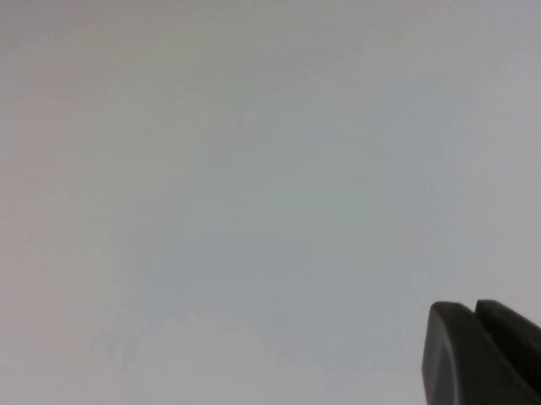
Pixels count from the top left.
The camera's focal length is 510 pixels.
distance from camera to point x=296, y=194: 41.8 cm.
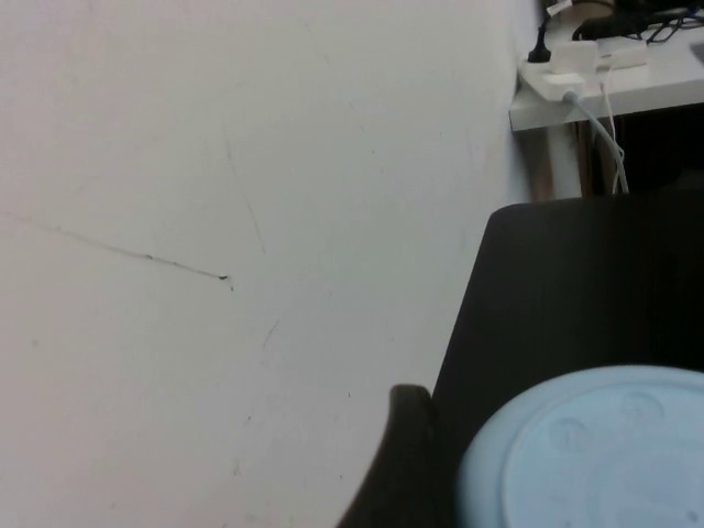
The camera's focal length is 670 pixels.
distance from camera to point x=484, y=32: 70.2 cm.
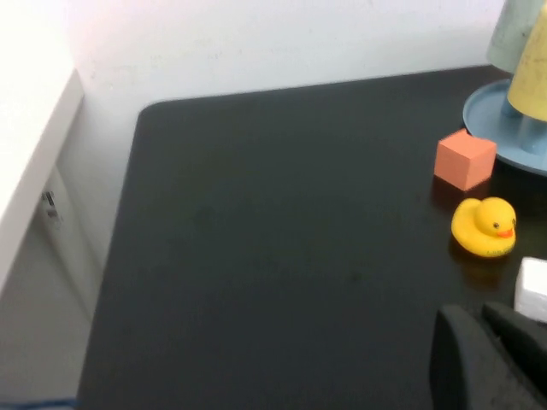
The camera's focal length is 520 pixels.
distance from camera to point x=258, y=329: 37.9 cm.
